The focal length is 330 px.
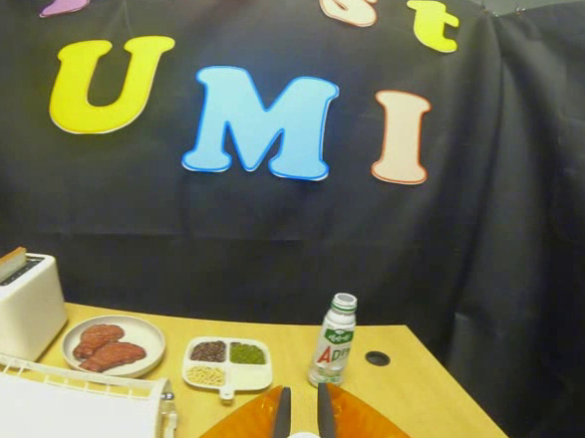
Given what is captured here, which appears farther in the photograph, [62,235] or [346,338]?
[62,235]

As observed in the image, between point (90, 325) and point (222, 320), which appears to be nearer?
point (90, 325)

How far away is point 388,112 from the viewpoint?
821mm

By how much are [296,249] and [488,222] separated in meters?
0.568

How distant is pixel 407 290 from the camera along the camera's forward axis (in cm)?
89.8

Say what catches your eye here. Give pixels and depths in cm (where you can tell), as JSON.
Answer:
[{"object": "small bottle", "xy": [333, 339], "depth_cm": 43.8}, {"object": "white wire dish rack", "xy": [43, 417]}, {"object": "wooden table", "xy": [442, 407], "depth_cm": 40.5}, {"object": "white toaster", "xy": [13, 305]}]

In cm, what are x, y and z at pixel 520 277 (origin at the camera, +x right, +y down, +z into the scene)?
(60.0, 15.5, 69.5)

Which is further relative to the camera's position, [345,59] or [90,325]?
[345,59]

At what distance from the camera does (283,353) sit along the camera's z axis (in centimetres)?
57.1

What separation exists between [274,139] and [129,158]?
349mm

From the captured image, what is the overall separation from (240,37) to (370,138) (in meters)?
0.461

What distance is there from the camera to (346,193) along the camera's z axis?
32.48 inches

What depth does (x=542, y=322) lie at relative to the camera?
1.955 feet

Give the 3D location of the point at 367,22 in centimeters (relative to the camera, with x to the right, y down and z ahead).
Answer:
(20.3, -67.8, 77.8)

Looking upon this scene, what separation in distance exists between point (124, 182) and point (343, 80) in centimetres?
61.5

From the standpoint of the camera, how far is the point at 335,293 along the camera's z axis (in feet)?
2.799

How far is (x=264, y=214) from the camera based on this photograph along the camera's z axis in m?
0.787

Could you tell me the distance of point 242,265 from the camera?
2.588ft
